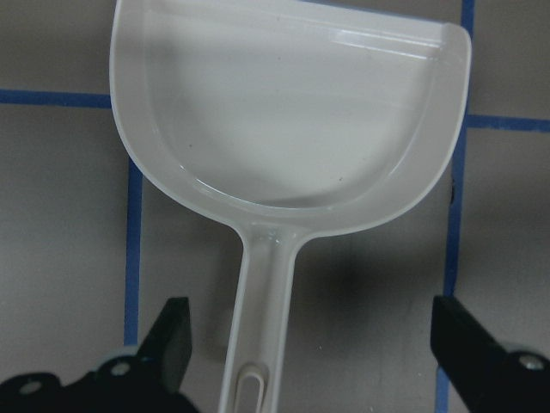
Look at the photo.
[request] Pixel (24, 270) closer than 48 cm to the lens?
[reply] Yes.
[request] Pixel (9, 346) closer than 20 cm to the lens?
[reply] No.
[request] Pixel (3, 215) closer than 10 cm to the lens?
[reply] No.
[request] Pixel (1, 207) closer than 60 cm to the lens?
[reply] Yes.
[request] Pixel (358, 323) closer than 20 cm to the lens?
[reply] No.
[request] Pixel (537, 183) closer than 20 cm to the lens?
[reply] No.
